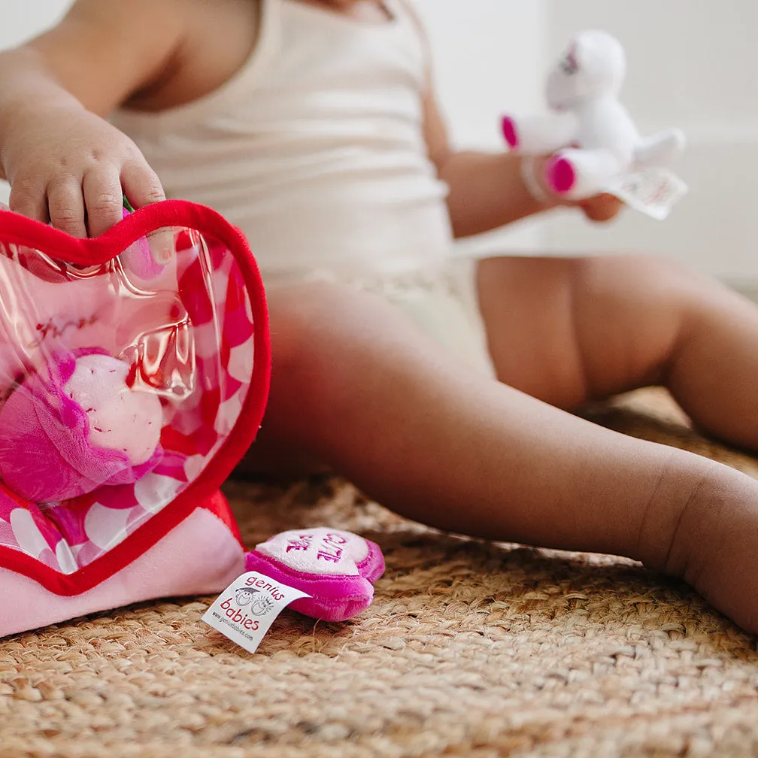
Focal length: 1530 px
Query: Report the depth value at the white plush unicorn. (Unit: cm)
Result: ~73.4 cm
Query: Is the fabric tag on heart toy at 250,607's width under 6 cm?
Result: Yes
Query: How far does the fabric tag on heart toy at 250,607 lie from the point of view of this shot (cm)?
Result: ~54.2 cm
